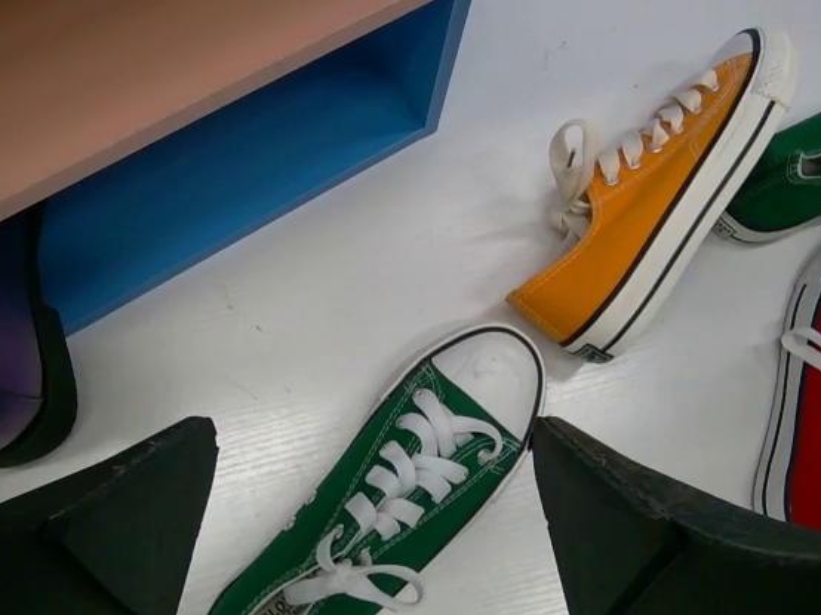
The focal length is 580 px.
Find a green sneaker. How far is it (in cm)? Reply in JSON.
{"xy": [442, 443], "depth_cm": 31.1}
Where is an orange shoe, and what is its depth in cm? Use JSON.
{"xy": [646, 199], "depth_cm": 33.4}
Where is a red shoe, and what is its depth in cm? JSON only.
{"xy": [811, 473], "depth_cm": 34.0}
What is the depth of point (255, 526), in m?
0.343
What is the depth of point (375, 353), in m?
0.369
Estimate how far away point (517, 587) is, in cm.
34.9
